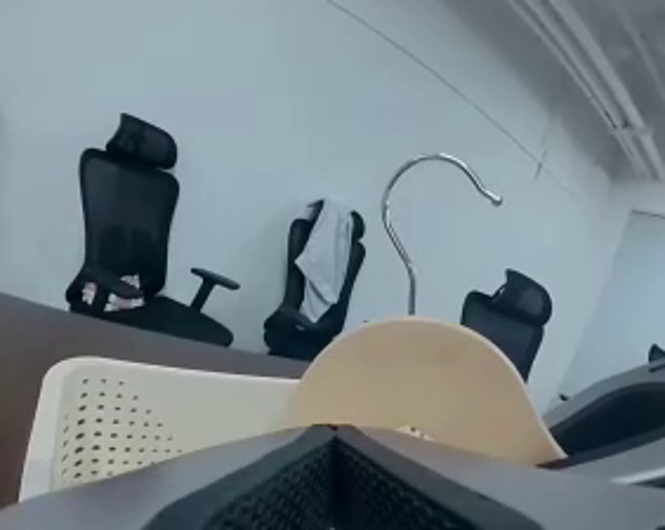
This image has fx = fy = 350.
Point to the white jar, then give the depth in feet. I can't find the white jar in this picture.
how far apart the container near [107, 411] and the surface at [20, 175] They're about 5.7 feet apart.
